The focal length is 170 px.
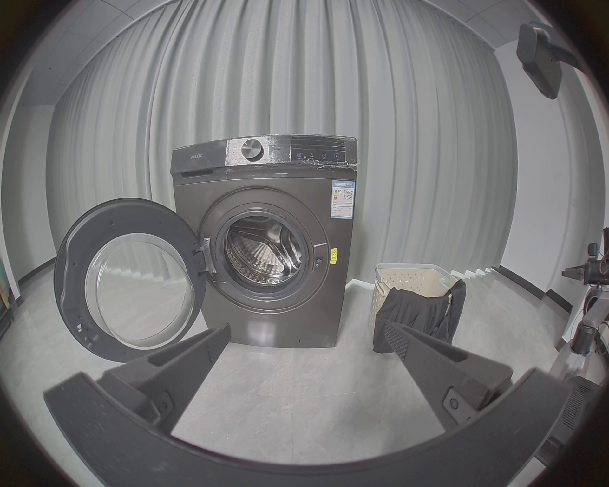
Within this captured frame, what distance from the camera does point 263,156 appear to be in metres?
0.417

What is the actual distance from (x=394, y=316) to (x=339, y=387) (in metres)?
0.347

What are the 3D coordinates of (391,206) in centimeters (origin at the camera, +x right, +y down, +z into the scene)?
(58.6, -24.7, 102.3)

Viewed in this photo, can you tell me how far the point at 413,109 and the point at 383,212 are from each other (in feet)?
2.476

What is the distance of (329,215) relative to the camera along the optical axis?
478mm

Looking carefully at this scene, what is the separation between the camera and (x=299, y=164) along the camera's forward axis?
42.7 centimetres

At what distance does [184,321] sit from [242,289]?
0.230 m

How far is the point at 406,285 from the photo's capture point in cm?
78.0

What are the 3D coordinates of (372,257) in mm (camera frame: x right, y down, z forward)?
(488, 101, 1131)

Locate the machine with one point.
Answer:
(272, 246)

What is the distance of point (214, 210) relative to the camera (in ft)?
1.575

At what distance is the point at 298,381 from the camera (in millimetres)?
531

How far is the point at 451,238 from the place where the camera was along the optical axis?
1.132m

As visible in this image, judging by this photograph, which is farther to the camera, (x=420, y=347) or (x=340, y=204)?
(x=340, y=204)

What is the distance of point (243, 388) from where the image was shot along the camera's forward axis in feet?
1.591

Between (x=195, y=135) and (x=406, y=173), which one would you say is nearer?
(x=195, y=135)

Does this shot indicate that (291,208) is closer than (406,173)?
Yes

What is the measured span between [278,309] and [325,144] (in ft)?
1.887
